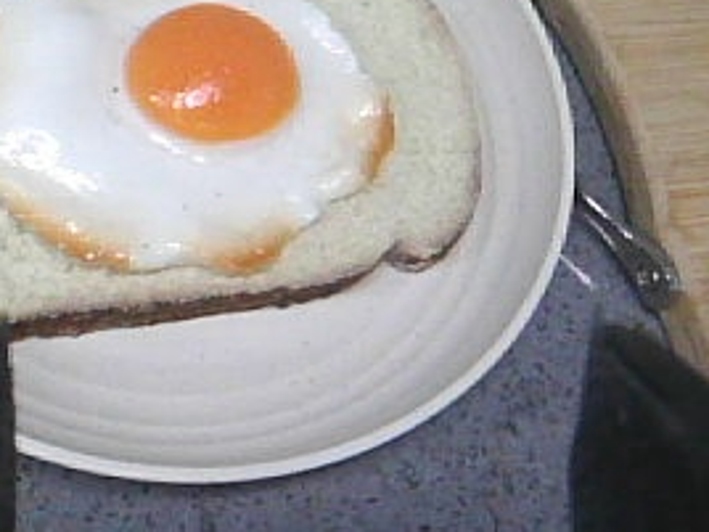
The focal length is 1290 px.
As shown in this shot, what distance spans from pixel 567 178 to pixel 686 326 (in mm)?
48

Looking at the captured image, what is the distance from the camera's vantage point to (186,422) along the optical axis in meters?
0.289

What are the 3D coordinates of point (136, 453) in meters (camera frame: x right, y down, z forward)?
(-0.045, 0.038, 0.273)

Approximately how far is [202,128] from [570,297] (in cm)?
10.6

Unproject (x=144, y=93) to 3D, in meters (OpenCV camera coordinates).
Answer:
(-0.049, -0.040, 0.300)

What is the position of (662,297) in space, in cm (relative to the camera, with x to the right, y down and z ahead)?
(7.8, 0.8, 33.7)

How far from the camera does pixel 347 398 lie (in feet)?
0.978

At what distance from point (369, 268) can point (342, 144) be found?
1.21 inches

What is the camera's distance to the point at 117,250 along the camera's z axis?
28.6cm

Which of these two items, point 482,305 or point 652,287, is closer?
point 482,305

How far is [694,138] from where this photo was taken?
354 mm

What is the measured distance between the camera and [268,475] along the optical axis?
0.273 meters

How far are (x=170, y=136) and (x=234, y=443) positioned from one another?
71mm

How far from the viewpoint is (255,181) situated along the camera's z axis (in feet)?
0.988

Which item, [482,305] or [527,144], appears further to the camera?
[527,144]

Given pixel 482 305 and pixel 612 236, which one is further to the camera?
pixel 612 236

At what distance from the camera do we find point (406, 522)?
29.6 cm

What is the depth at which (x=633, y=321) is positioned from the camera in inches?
13.37

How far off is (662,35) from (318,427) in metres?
0.159

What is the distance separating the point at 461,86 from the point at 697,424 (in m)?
0.246

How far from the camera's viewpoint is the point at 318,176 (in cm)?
30.8
